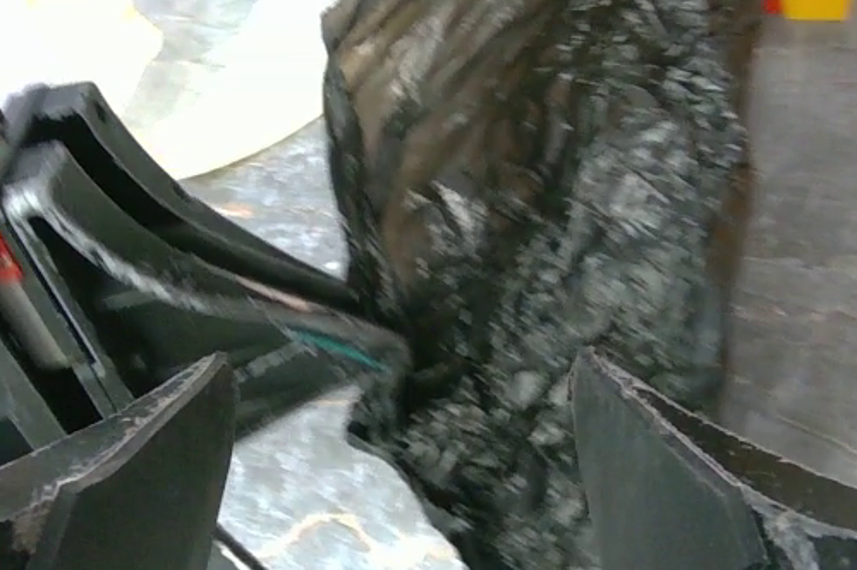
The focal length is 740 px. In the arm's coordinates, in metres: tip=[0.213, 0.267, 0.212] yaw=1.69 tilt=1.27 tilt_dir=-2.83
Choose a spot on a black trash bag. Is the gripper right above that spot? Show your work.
Black trash bag: at (543, 48)
Spot straight below the gripper: (646, 459)
Error right in the picture ≈ 0.016 m (as if seen from straight overhead; perspective puts the point's pixel left of the landing spot)
Error up in the picture ≈ 0.104 m
Picture right, in the arm's axes = (cos(yaw), sin(yaw)) = (cos(1.69), sin(1.69)) = (-0.119, 0.993)
Picture up, in the arm's axes = (-sin(yaw), cos(yaw)) = (-0.993, -0.119)
Move = error right × picture right + error up × picture up = 0.016 × (-0.119, 0.993) + 0.104 × (-0.993, -0.119) = (-0.105, 0.004) m
Target = tip + move = (0.213, 0.267) + (-0.105, 0.004) = (0.108, 0.271) m
Length of the move = √((-0.105)² + 0.004²) = 0.105 m
Lined up (within 0.02 m)? 0.105 ≥ 0.02, so no
